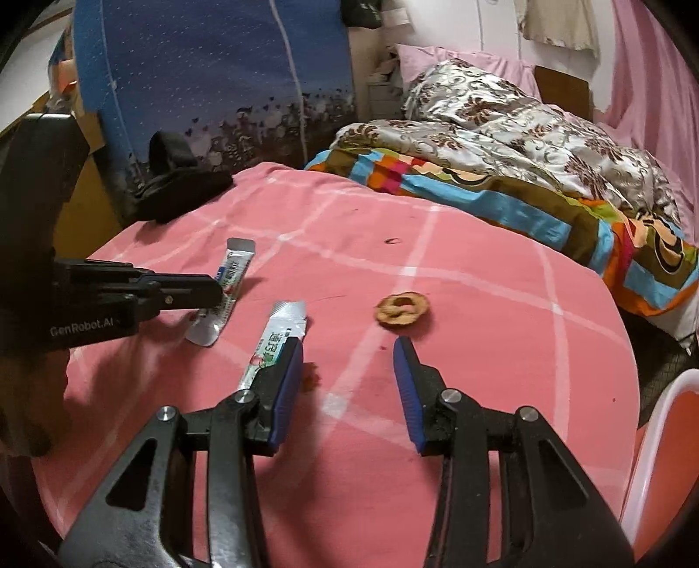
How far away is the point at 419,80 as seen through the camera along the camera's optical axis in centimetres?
111.5

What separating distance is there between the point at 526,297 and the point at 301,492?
0.164 metres

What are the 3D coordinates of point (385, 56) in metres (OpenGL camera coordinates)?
(0.359, 1.930, -1.725)

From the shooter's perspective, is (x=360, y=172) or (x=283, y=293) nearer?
(x=283, y=293)

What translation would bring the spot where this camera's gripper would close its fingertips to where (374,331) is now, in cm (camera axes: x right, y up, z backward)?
(1.5, 0.9, -0.6)

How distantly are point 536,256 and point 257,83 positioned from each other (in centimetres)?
114.5

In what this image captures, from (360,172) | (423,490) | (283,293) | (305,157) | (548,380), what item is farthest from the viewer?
(305,157)

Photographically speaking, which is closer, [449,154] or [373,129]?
[449,154]

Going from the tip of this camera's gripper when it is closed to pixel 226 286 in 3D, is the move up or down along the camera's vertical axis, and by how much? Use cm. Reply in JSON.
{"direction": "up", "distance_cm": 3.1}

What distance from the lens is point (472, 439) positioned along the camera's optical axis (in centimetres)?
5.6

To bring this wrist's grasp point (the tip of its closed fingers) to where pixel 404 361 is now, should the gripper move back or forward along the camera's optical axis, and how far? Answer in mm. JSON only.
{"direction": "back", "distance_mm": 30}

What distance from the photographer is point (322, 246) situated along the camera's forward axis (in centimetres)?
20.9

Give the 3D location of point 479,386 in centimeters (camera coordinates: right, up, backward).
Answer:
(6.3, -5.0, -10.5)

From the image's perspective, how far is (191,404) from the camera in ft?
0.354

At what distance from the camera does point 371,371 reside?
117 millimetres

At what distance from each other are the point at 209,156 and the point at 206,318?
2.960 ft

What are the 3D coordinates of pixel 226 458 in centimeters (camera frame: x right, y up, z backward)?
(-2.8, -4.4, -4.9)

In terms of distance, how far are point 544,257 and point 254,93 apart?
1.128m

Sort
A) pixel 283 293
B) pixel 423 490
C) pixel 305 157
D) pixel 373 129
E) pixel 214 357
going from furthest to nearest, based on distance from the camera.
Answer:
1. pixel 305 157
2. pixel 373 129
3. pixel 283 293
4. pixel 214 357
5. pixel 423 490

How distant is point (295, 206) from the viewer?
0.269 metres

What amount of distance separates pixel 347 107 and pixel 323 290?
5.588ft

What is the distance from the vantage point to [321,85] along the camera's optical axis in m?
1.183

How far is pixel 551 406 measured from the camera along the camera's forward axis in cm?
8.8

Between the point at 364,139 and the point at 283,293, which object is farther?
the point at 364,139

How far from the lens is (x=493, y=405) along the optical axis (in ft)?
0.319

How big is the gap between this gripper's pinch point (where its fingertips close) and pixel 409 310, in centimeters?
4.0

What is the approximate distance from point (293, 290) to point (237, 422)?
112 mm
